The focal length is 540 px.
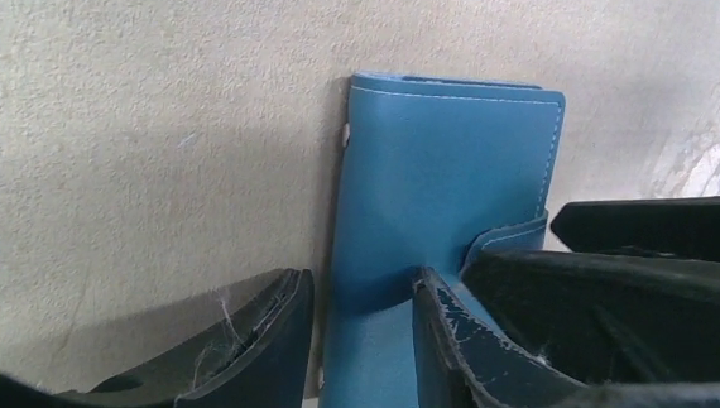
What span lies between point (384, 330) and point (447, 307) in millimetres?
52

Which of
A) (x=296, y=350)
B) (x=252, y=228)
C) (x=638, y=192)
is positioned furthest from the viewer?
(x=638, y=192)

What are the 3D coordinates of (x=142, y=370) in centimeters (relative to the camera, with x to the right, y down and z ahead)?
(-3.1, 2.4, 8.0)

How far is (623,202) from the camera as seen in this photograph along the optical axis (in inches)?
6.43

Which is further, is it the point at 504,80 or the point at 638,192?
the point at 638,192

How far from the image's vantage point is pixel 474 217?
15.7 centimetres

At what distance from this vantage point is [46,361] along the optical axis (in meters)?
0.124

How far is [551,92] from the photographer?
0.162 metres

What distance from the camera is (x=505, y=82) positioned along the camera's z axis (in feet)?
0.559

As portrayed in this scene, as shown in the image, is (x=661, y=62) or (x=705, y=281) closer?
(x=705, y=281)

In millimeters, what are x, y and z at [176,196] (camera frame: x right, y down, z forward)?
(-42, -2, 127)

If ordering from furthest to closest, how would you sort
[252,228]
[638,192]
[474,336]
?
[638,192] → [252,228] → [474,336]

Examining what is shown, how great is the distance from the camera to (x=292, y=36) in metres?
0.129

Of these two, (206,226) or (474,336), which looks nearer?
(474,336)

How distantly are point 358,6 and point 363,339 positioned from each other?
8.9 cm

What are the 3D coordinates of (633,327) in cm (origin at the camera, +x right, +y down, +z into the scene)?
(5.9, 2.7, 11.4)

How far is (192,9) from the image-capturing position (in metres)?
0.115

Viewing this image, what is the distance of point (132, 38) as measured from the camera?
111 millimetres

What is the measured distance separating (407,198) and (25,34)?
0.090 meters

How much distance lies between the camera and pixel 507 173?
0.522 feet

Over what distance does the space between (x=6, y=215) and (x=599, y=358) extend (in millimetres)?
129

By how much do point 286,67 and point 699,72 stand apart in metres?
0.206
